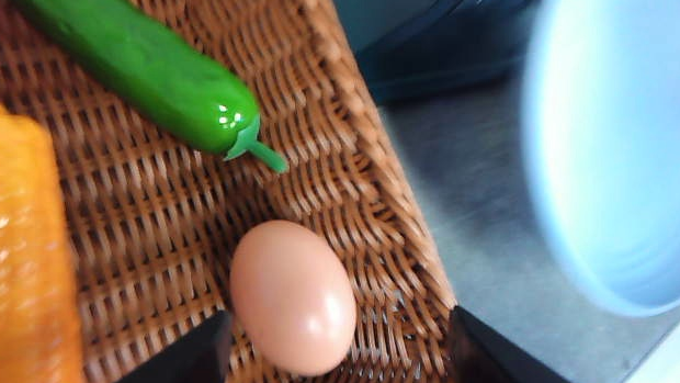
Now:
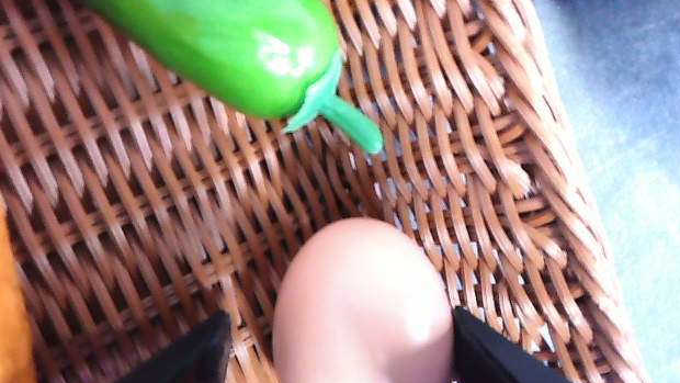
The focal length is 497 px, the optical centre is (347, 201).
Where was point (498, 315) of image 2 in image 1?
[370, 289]
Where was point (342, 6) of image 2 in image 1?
[264, 95]
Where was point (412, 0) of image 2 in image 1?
[303, 90]
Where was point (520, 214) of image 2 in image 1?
[374, 214]
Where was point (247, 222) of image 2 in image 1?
[201, 227]
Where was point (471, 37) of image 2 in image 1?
[335, 110]
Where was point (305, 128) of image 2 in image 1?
[241, 170]
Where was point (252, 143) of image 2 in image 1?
[206, 177]
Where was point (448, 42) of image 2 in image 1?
[323, 113]
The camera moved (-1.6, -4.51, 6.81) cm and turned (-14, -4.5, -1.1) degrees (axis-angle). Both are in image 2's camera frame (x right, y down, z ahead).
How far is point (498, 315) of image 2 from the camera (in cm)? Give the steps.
In image 1: (370, 289)
Lens distortion: small
Corrected for the turn = (370, 289) rotated by (14, 4.5, 1.1) degrees = (408, 168)
Disparity in y = 168 − 315 = -147 px
Pixels from centre = 168 − 201 = -33 px
Depth = (focal length × move down − pixels from centre × move ahead) ÷ disparity = (497 × (-4.51) − (-33) × 6.81) ÷ (-147) = (-2241.47 − (-224.73)) ÷ (-147) = -2016.74 ÷ (-147) = 13.7 cm
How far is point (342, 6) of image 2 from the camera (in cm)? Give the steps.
In image 1: (264, 95)
Lens distortion: small
Corrected for the turn = (264, 95) rotated by (14, 4.5, 1.1) degrees = (302, -41)
Disparity in y = -41 − 6 = -47 px
Pixels from centre = -41 − 201 = -242 px
Depth = (focal length × move down − pixels from centre × move ahead) ÷ disparity = (497 × (-4.51) − (-242) × 6.81) ÷ (-47) = (-2241.47 − (-1648.02)) ÷ (-47) = -593.45 ÷ (-47) = 12.6 cm
